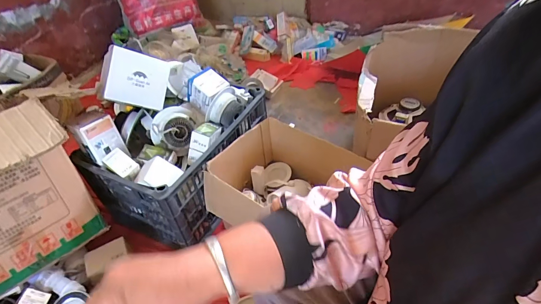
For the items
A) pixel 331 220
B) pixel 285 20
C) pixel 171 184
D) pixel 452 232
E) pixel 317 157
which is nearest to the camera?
pixel 452 232

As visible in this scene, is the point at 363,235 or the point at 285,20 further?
the point at 285,20

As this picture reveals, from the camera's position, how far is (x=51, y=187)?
2.421ft

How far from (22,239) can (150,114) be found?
433 mm

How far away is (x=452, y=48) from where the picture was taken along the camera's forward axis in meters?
1.068

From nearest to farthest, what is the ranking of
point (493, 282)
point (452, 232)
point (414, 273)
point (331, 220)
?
point (493, 282) → point (452, 232) → point (414, 273) → point (331, 220)

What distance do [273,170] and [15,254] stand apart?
67.7 centimetres

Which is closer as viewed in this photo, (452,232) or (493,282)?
(493,282)

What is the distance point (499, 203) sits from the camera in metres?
0.187

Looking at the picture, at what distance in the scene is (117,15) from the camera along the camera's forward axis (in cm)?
200.9

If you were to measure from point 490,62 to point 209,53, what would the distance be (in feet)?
4.992

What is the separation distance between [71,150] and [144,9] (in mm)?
1315

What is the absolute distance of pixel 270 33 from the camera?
6.132ft

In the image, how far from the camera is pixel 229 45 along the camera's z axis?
180.8cm

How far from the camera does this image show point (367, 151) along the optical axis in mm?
749

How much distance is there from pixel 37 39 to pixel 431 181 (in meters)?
2.060

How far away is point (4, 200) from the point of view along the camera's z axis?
2.204 ft

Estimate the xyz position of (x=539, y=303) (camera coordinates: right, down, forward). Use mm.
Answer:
(139, 78, 163)

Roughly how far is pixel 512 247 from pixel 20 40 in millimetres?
2084

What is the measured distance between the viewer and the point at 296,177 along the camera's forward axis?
3.244 feet

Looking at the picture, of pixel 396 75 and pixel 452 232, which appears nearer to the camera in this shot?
pixel 452 232

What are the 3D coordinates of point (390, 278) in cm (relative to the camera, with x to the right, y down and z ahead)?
(10.8, 11.3, 28.4)

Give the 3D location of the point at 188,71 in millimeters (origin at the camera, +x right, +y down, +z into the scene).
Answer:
(-260, -258, 1007)
